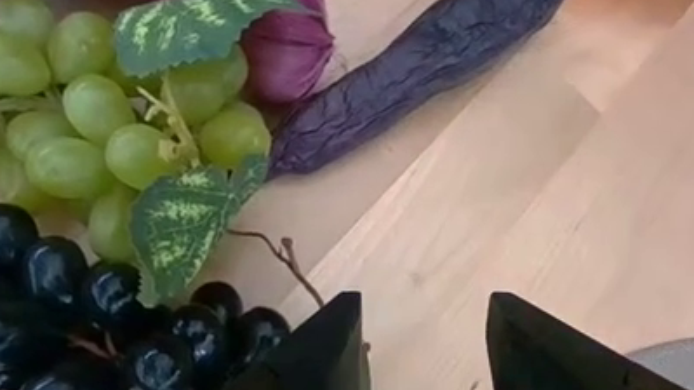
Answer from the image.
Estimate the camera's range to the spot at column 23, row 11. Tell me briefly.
Maybe 18.3 cm.
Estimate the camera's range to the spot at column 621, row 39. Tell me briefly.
Maybe 31.1 cm.
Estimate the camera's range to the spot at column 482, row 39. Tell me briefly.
Maybe 24.5 cm.
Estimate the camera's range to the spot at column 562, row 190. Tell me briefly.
Maybe 27.3 cm.
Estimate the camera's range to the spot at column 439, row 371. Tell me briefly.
Maybe 23.1 cm.
